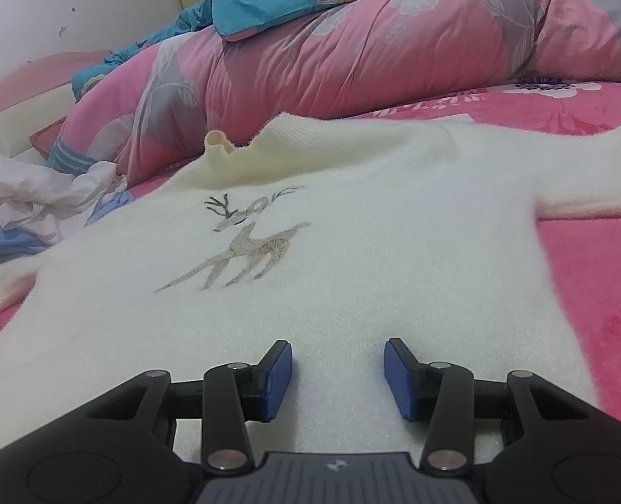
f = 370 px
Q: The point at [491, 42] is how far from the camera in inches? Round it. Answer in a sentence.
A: Relative to the camera, the point at [491, 42] sits at a depth of 19 inches.
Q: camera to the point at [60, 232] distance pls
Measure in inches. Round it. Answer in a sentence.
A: The z-distance from the camera to the point at [60, 232] is 21 inches.
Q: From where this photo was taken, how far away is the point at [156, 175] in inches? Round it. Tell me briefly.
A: The depth of the point at [156, 175] is 27 inches.
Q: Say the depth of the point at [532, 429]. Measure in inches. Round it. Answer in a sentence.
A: Along the camera's viewing axis, the point at [532, 429] is 2 inches out.
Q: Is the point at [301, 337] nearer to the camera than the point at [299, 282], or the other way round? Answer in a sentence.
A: Between the point at [301, 337] and the point at [299, 282], the nearer to the camera turns out to be the point at [301, 337].
